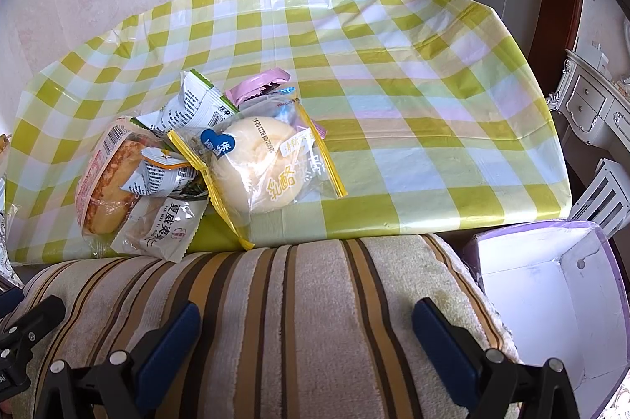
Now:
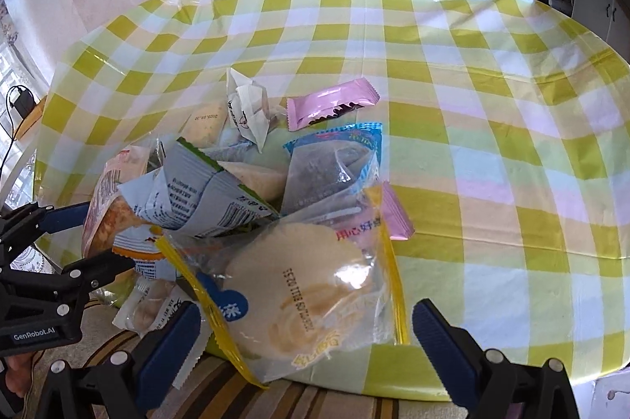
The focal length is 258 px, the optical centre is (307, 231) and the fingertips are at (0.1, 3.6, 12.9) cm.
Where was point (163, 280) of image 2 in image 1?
[158, 197]
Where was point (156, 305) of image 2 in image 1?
[151, 219]
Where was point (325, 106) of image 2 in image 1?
[253, 87]
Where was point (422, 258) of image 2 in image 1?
[339, 151]
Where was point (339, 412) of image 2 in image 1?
[314, 250]
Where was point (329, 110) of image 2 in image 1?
[256, 90]
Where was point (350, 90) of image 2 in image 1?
[269, 75]
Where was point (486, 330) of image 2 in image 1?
[402, 182]
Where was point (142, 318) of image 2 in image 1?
[138, 235]
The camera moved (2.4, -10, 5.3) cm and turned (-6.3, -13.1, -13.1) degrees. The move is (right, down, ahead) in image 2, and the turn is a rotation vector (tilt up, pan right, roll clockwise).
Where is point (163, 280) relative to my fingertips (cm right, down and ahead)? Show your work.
In image 1: (158, 197)
Lens distortion: too large to triangulate
Depth by eye ≈ 14.6 cm
Right of the camera ≈ -9.3 cm
Down from the camera ≈ 3.2 cm
Offset = (right, down, depth) - fingertips = (-9.3, 3.2, 14.6) - (0.1, 3.6, 12.9) = (-9.4, -0.4, 1.7) cm
Would closing now pinch that exact spot? no
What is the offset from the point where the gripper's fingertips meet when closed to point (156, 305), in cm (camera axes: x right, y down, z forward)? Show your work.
In image 1: (151, 219)
Lens distortion: too large to triangulate
Depth by eye ≈ 14.1 cm
Right of the camera ≈ -9.7 cm
Down from the camera ≈ 4.8 cm
Offset = (right, down, depth) - fingertips = (-9.7, 4.8, 14.1) - (0.1, 3.6, 12.9) = (-9.8, 1.2, 1.2) cm
Would closing now pinch that exact spot? no
